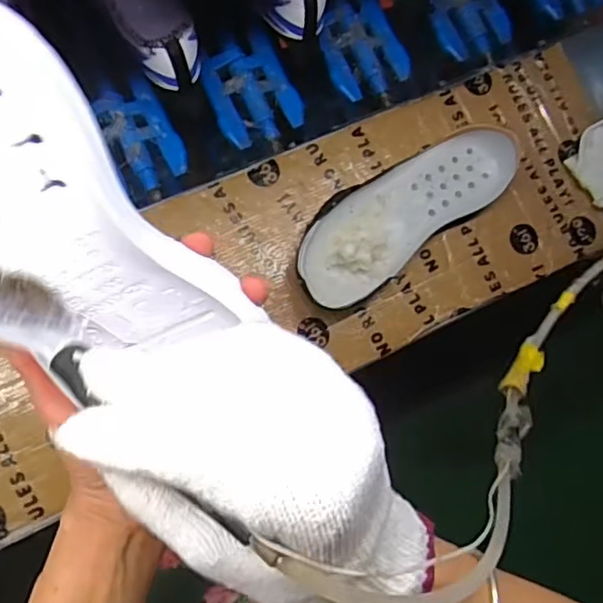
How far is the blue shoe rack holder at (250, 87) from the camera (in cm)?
64.7
